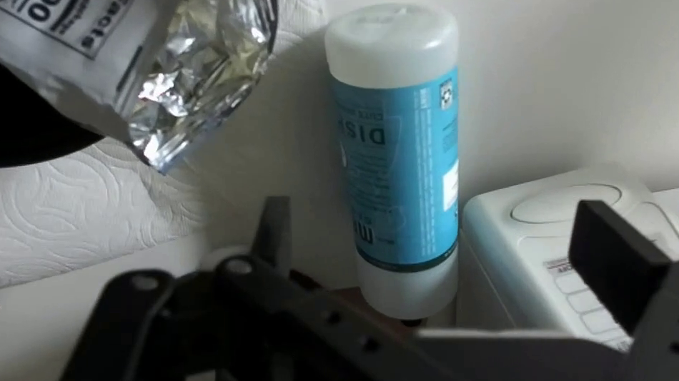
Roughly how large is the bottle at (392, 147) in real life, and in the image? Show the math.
True size ≈ 17.9 cm
Edge pixels: (392, 4), (392, 317)
Size in the image = 317 − 4 = 313 px
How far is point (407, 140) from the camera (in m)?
0.246
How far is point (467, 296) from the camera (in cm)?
32.0
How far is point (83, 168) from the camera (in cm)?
29.3
